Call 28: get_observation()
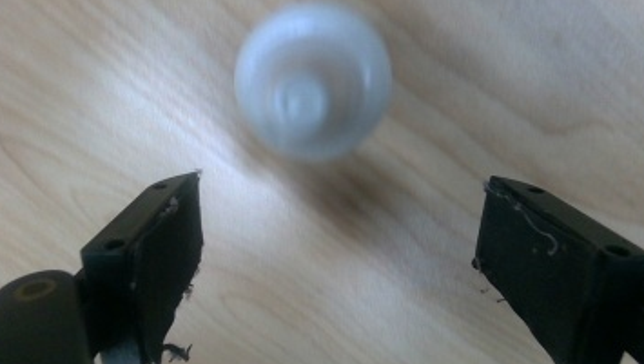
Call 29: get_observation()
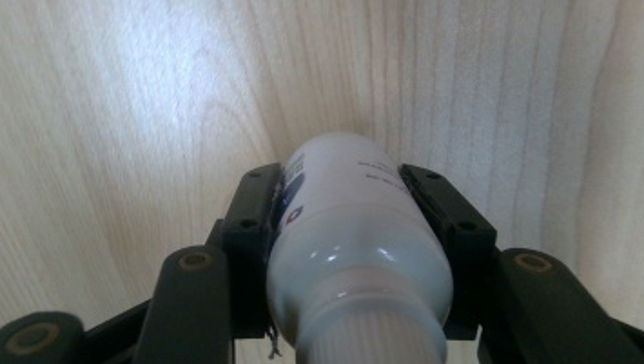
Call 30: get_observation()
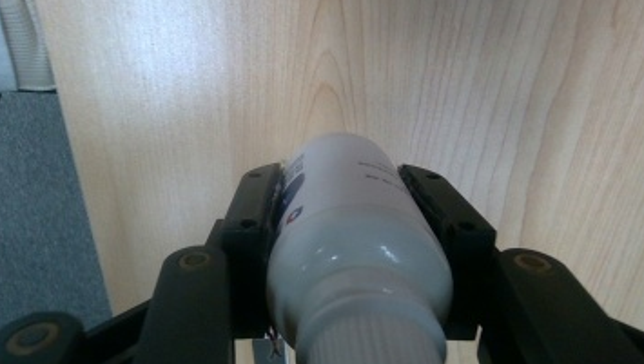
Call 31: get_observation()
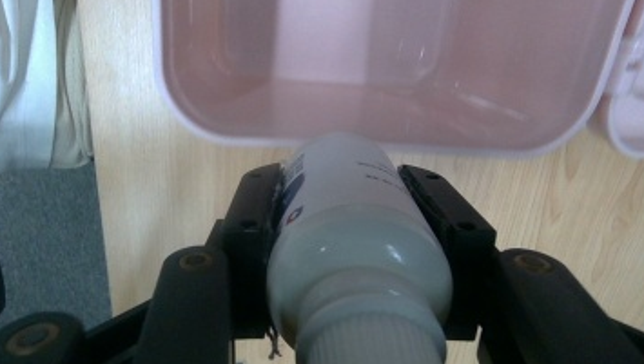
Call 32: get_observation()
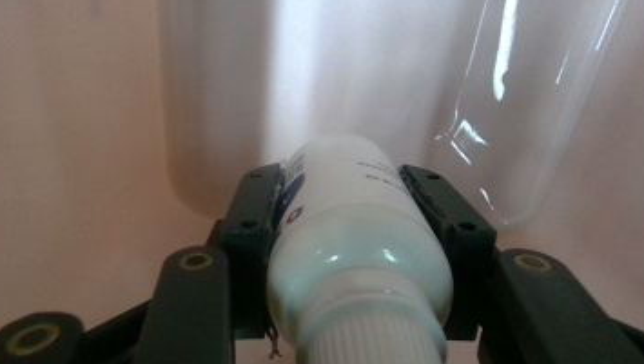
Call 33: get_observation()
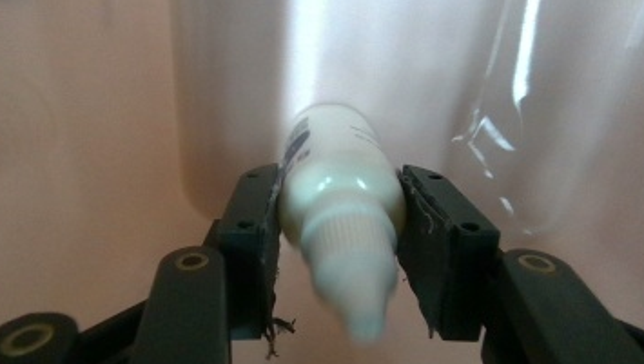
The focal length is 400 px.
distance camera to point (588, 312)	60 millimeters
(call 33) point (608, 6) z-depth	119 millimeters
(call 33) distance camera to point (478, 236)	74 millimeters
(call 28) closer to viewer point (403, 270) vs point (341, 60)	Point (341, 60)
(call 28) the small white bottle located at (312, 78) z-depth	124 millimeters
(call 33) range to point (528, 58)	125 millimeters
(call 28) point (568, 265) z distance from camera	73 millimeters
